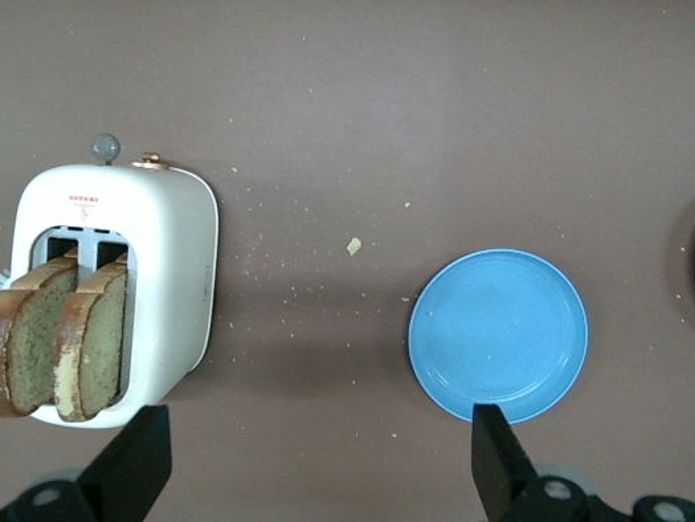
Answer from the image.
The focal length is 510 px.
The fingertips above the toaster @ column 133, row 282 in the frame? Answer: no
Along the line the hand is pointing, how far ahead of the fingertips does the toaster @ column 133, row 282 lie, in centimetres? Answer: 25.6 cm
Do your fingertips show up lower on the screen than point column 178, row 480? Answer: no
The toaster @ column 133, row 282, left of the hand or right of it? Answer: left
